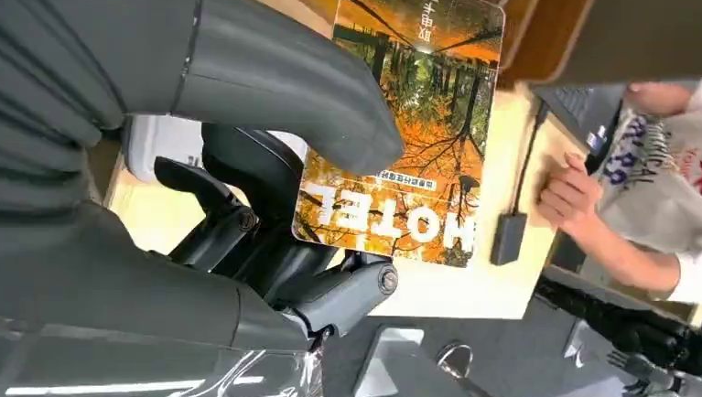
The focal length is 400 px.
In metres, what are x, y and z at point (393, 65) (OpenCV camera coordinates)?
(0.013, -0.041, 0.123)

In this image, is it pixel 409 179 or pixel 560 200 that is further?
pixel 560 200

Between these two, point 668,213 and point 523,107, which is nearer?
point 523,107

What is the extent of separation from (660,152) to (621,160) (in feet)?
0.263

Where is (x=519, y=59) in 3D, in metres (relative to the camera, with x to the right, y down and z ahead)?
(0.113, -0.094, 0.261)

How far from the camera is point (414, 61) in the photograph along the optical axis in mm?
124

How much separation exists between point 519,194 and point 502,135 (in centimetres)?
9.6

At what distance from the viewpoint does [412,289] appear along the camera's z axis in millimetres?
455

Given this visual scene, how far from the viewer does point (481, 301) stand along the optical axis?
0.562 m

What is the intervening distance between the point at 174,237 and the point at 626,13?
440mm

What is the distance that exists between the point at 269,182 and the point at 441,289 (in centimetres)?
41.2

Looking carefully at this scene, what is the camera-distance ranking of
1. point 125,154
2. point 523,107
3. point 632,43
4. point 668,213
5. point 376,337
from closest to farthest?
point 125,154 → point 632,43 → point 523,107 → point 668,213 → point 376,337

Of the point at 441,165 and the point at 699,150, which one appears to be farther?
the point at 699,150

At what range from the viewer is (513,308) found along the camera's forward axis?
62.5 cm

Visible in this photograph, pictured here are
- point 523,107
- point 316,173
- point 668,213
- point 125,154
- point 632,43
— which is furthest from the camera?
point 668,213

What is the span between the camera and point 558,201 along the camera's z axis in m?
0.545

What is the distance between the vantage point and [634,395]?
161.4 cm

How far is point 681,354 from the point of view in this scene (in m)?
1.604

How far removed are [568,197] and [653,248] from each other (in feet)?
1.728

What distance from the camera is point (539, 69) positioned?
0.823 ft

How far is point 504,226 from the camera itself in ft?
1.721

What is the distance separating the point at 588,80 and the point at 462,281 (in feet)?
0.913

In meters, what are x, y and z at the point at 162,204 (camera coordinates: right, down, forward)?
(-0.123, 0.004, 0.262)
